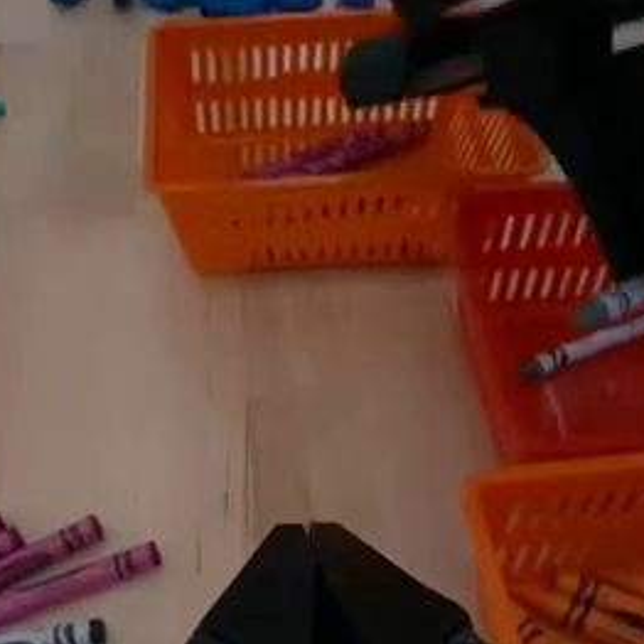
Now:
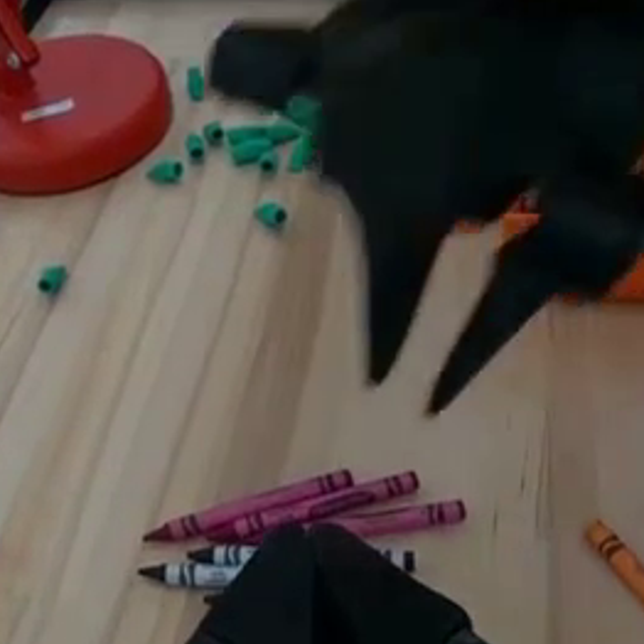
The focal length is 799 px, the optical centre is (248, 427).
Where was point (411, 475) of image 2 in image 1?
[92, 521]
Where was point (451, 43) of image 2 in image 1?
moved
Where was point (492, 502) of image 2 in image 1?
[192, 533]
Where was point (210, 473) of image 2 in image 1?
out of view
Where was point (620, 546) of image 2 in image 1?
hidden
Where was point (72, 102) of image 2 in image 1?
out of view
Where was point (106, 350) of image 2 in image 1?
out of view
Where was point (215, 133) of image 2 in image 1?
out of view
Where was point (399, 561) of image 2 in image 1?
[87, 632]
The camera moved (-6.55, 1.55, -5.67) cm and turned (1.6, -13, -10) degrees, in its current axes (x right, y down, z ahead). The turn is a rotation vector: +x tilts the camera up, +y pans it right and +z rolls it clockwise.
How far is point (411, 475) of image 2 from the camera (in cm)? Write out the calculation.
In image 1: (92, 521)
Lens distortion: small
With the camera's turn undone = (92, 521) rotated by (-1.6, 13, 10) degrees = (259, 529)
Parallax in x = 259 − 411 = -152 px
Pixels from centre = 259 − 248 = 11 px
Depth = (focal length × move right − pixels from centre × move ahead) ÷ parallax = (799 × (-6.55) − 11 × (-5.67)) ÷ (-152) = (-5233.45 − (-62.37)) ÷ (-152) = -5171.08 ÷ (-152) = 34.0 cm
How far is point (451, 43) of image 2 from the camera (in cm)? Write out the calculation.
In image 1: it moved, so can't triangulate
Depth by eye ≈ 16.3 cm
